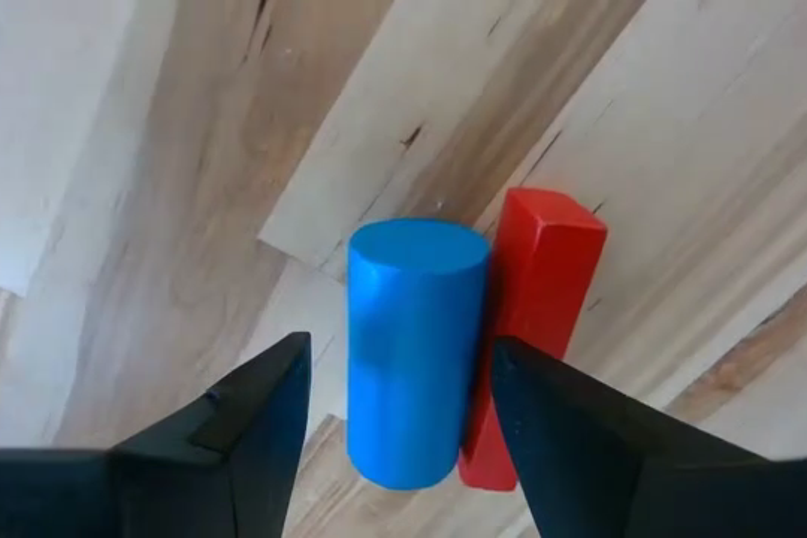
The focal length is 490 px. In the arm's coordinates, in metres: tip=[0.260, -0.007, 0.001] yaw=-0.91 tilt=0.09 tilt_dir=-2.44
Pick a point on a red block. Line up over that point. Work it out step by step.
Red block: pixel (550, 232)
Where the gripper would land: (411, 357)
Error right in the image ≈ 0.026 m
Error up in the image ≈ 0.032 m
Image right, in the arm's axes = (cos(yaw), sin(yaw)) = (cos(-0.91), sin(-0.91)) = (0.614, -0.790)
Image up, in the arm's axes = (-sin(yaw), cos(yaw)) = (0.790, 0.614)
Move = error right * image right + error up * image up = 0.026 * (0.614, -0.790) + 0.032 * (0.790, 0.614) = (0.041, -0.001) m
Target = tip + move = (0.260, -0.007) + (0.041, -0.001) = (0.301, -0.008) m
Length of the move = sqrt(0.041^2 + (-0.001)^2) = 0.041 m
Lined up already (within 0.02 m)? 0.041 >= 0.02, so no
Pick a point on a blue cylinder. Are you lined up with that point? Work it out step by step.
Blue cylinder: pixel (417, 256)
Where the gripper would land: (411, 357)
Error right in the image ≈ 0.000 m
Error up in the image ≈ 0.025 m
Image right, in the arm's axes = (cos(yaw), sin(yaw)) = (cos(-0.91), sin(-0.91)) = (0.614, -0.790)
Image up, in the arm's axes = (-sin(yaw), cos(yaw)) = (0.790, 0.614)
Move = error right * image right + error up * image up = 0.000 * (0.614, -0.790) + 0.025 * (0.790, 0.614) = (0.020, 0.015) m
Target = tip + move = (0.260, -0.007) + (0.020, 0.015) = (0.280, 0.008) m
Length of the move = sqrt(0.020^2 + 0.015^2) = 0.025 m
Lined up (within 0.02 m)? 0.025 >= 0.02, so no
